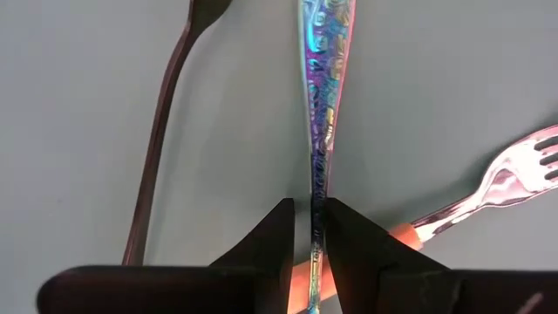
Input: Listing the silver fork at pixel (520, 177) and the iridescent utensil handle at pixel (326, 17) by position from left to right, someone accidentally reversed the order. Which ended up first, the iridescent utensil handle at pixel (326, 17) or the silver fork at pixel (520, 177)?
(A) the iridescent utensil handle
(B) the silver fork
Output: B
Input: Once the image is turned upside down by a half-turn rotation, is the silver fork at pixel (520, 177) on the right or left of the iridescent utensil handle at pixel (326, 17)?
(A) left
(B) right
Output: A
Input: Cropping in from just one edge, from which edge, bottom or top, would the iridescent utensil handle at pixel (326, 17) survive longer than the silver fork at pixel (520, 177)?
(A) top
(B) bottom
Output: B
